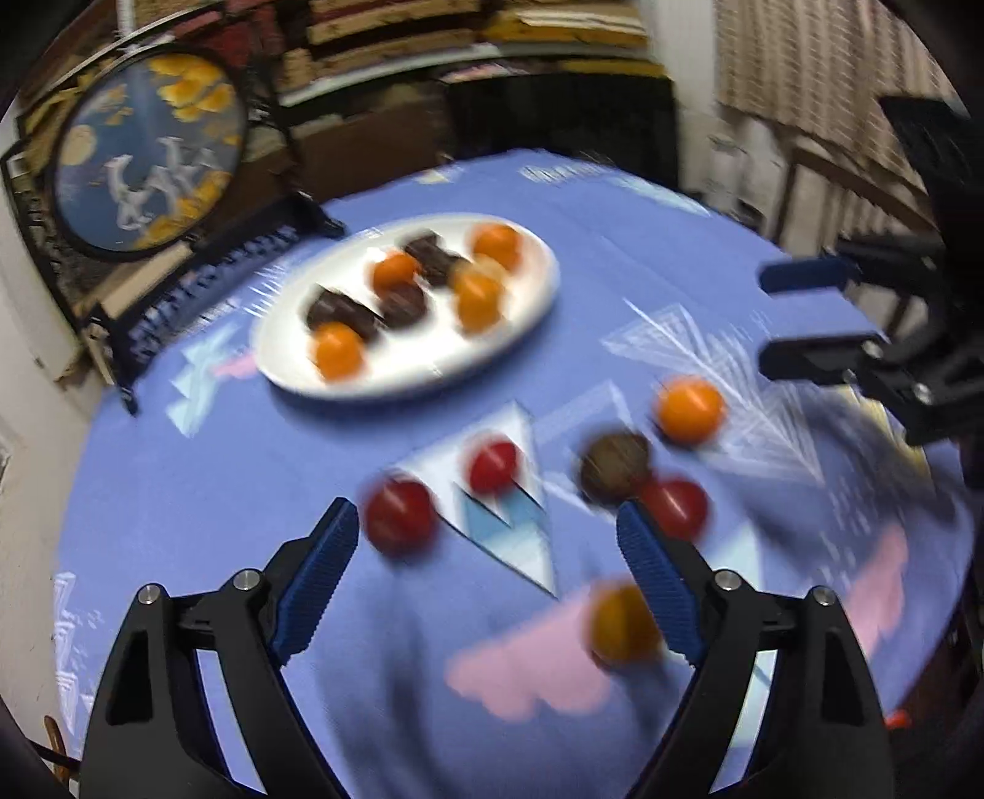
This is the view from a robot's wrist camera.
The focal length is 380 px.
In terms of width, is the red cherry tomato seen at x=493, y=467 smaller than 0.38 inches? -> no
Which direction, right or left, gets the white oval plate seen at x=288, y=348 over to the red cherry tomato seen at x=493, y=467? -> right
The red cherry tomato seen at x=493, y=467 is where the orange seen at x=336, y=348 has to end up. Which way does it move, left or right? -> right
